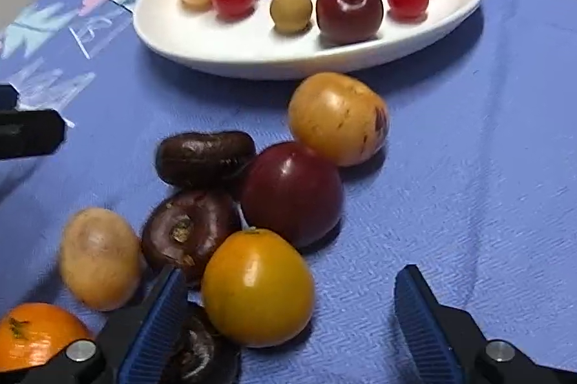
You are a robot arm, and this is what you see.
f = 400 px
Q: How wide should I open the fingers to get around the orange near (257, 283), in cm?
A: Just about 3.7 centimetres.
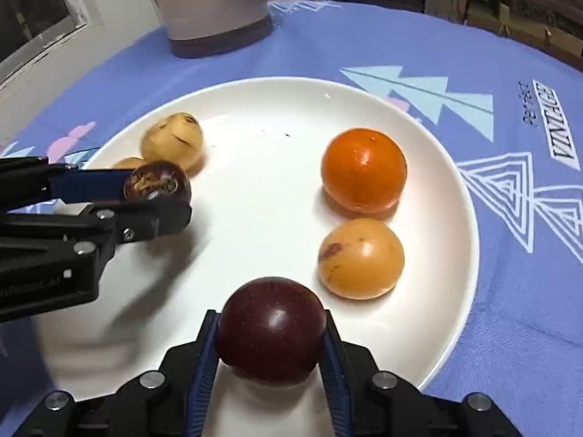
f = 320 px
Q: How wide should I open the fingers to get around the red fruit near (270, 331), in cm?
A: Just about 3.5 centimetres.
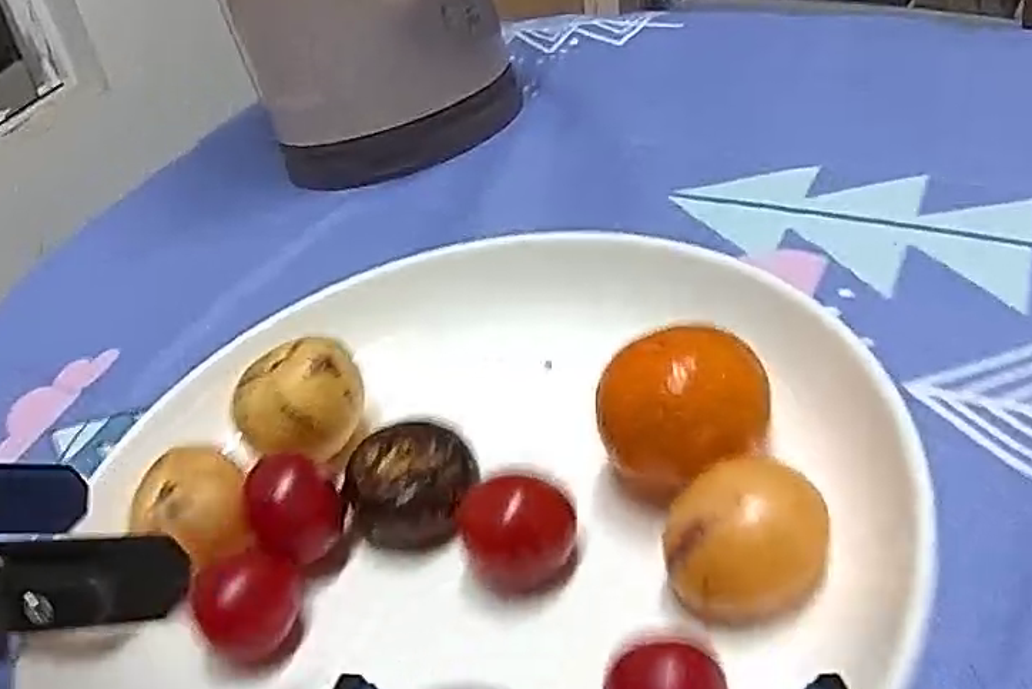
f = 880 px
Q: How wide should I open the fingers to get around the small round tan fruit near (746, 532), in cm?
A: Just about 3.9 centimetres.
